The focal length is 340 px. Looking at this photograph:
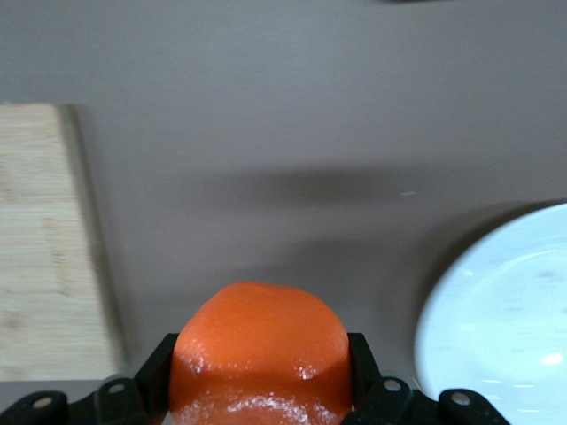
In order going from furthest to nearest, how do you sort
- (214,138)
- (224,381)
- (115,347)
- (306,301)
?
1. (115,347)
2. (214,138)
3. (306,301)
4. (224,381)

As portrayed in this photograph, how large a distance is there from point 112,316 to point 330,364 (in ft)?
0.83

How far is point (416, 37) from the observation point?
23.5 centimetres

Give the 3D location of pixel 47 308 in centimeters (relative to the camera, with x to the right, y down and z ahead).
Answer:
(-20.5, 7.9, 29.2)

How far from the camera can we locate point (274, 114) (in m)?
0.25

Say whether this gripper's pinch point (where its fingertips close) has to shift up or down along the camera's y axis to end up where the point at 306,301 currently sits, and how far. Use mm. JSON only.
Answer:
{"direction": "up", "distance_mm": 28}

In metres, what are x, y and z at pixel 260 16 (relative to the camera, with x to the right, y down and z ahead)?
(-0.018, -0.138, 0.235)

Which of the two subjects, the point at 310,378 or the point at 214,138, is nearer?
the point at 310,378

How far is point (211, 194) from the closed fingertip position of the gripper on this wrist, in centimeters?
14.2

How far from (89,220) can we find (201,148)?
10.9cm

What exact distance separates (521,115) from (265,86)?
7.36 inches

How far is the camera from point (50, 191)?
262 mm

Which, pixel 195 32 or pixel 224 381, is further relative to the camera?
pixel 195 32

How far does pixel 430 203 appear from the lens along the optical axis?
0.27 m

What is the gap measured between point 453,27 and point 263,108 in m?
0.14

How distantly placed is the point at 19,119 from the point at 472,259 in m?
0.35

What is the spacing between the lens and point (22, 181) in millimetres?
260

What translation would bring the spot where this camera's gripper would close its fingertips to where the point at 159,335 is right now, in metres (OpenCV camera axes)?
(-0.105, 0.046, 0.146)

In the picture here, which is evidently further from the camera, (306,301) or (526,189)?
(526,189)

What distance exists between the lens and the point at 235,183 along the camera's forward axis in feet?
0.88

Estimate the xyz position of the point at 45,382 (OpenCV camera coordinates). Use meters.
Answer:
(-0.233, 0.161, 0.329)

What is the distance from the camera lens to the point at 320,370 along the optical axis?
11.6 cm

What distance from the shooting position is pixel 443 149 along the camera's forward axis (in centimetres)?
25.6

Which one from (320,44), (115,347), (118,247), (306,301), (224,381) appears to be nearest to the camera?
(224,381)

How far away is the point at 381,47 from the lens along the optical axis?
237 millimetres

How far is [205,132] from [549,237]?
27.4 cm

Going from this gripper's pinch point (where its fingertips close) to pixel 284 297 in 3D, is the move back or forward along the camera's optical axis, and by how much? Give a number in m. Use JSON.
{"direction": "back", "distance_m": 0.027}
